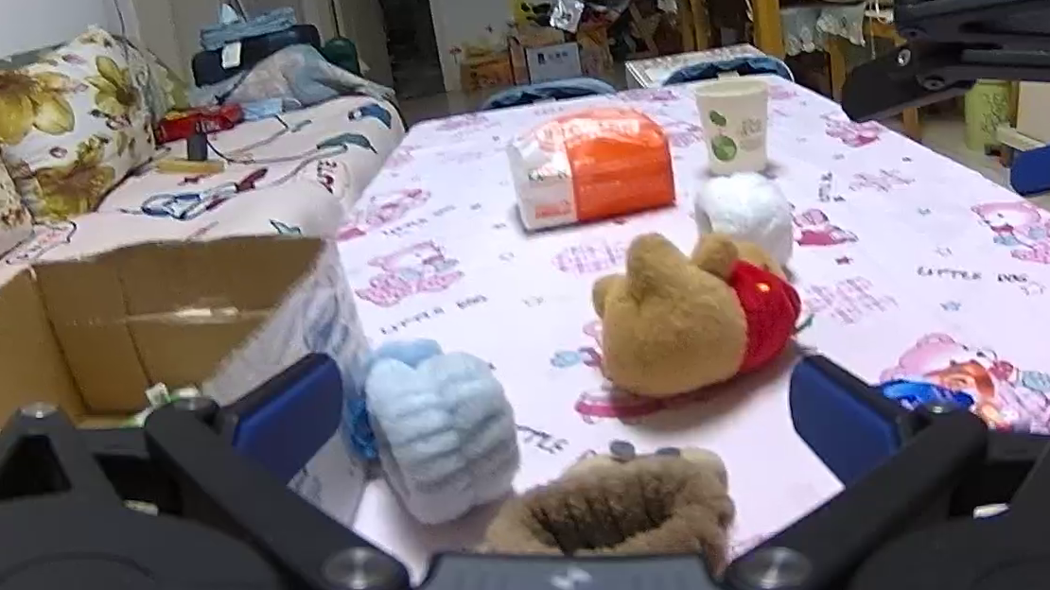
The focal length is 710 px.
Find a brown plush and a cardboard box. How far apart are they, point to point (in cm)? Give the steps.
Brown plush: pixel (670, 320), depth ≈ 25.9 cm
Cardboard box: pixel (81, 337), depth ≈ 29.3 cm
Offset in the image plane ≈ 28.5 cm
Depth offset = 29.3 - 25.9 = 3.4 cm
Straight-line distance = √(offset in the image plane² + depth offset²) = √(28.5² + 3.4²) = 28.7 cm
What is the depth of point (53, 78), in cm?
105.2
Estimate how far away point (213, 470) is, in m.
0.07
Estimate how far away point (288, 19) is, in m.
1.77
